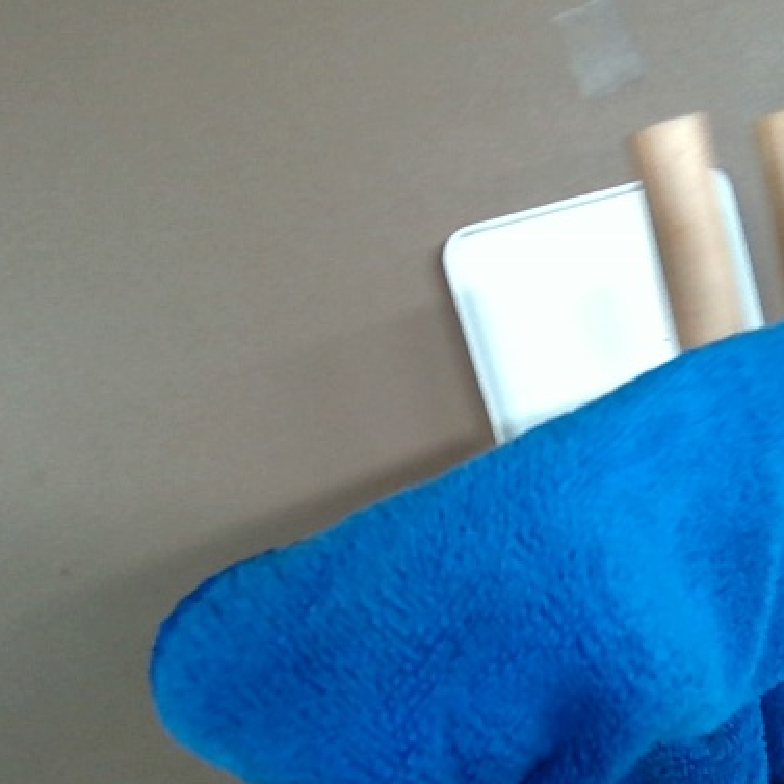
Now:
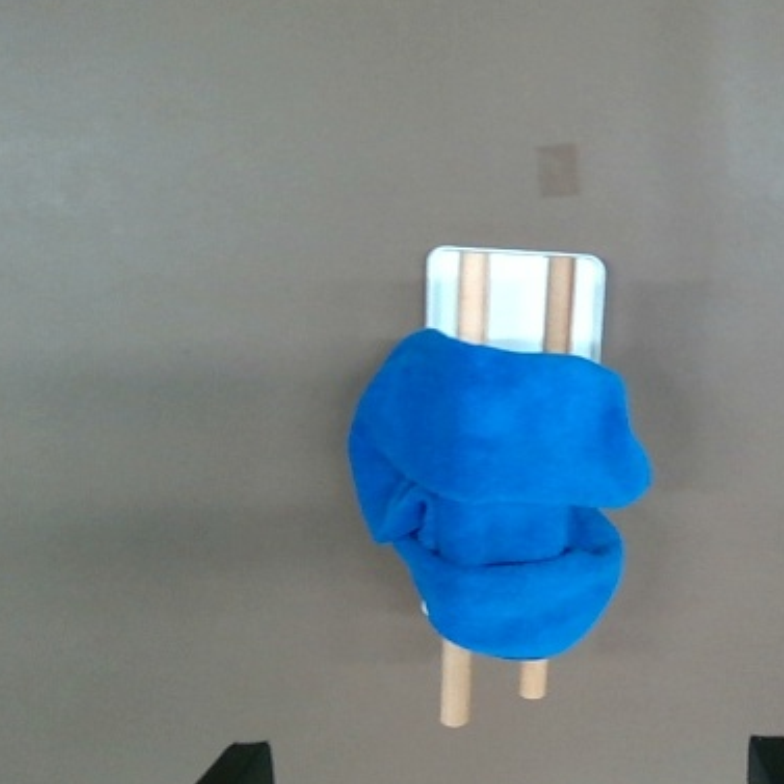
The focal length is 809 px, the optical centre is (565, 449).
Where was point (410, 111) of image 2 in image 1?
[326, 16]
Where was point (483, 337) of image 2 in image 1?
[735, 303]
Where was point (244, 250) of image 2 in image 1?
[112, 354]
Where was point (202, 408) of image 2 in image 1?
[134, 658]
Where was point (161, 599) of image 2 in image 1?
out of view
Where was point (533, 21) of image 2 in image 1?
out of view
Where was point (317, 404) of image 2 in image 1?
hidden
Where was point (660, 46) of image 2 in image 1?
out of view
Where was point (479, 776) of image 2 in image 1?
out of view
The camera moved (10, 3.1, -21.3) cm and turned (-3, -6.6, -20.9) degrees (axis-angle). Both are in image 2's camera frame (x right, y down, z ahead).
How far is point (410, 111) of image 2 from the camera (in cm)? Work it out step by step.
Match in image 1: (326, 16)
Lens distortion: small
With the camera's turn undone = (326, 16) rotated by (3, 6.6, 20.9) degrees = (595, -74)
Disparity in x = 595 - 410 = 185 px
Pixels from centre = 595 - 565 = 30 px
Depth = (focal length * move right - pixels from centre * move ahead) / disparity = (809 * 10 - 30 * (-21.3)) / 185 = (8090 - (-639)) / 185 = 8729 / 185 = 47.2 cm
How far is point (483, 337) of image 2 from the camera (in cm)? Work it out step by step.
Match in image 1: (735, 303)
Lens distortion: small
With the camera's turn undone = (735, 303) rotated by (3, 6.6, 20.9) degrees = (886, 345)
Disparity in x = 886 - 483 = 403 px
Pixels from centre = 886 - 565 = 321 px
Depth = (focal length * move right - pixels from centre * move ahead) / disparity = (809 * 10 - 321 * (-21.3)) / 403 = (8090 - (-6837.3)) / 403 = 14927.3 / 403 = 37.0 cm
